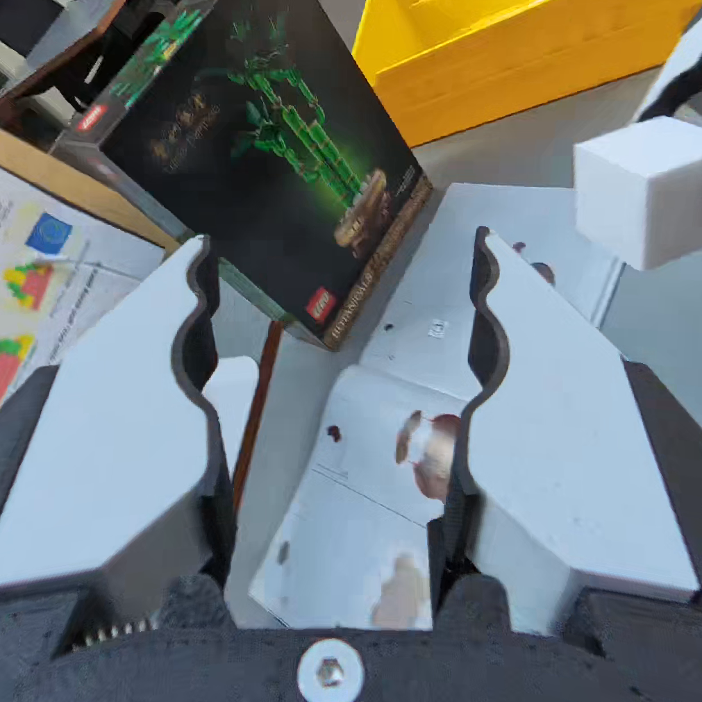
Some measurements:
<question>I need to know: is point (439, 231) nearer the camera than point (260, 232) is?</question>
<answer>no</answer>
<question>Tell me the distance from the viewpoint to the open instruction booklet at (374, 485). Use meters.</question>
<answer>around 0.416 m</answer>
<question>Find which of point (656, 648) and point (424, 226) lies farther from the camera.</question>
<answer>point (424, 226)</answer>
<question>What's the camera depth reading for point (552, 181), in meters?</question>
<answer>around 0.456 m</answer>
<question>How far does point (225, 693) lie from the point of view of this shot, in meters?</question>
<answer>around 0.053 m</answer>
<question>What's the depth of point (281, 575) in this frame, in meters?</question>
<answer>around 0.431 m</answer>
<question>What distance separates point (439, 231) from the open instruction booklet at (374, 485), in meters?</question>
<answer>around 0.229 m</answer>
